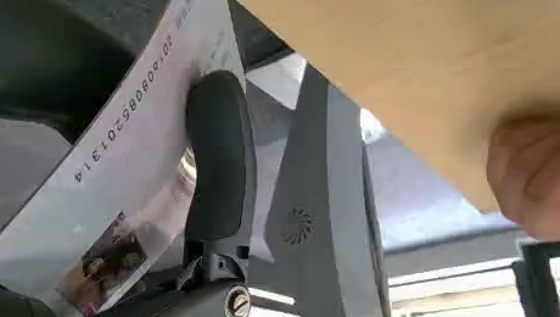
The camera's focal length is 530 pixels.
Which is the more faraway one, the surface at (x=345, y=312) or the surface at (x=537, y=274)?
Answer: the surface at (x=537, y=274)
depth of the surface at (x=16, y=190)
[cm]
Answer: The camera is 217 cm from the surface at (x=16, y=190).
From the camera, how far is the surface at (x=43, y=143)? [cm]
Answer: I'd estimate 187 cm.
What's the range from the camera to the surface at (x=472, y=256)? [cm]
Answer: Looks like 328 cm.
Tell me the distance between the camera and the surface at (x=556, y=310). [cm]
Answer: Roughly 310 cm from the viewpoint.
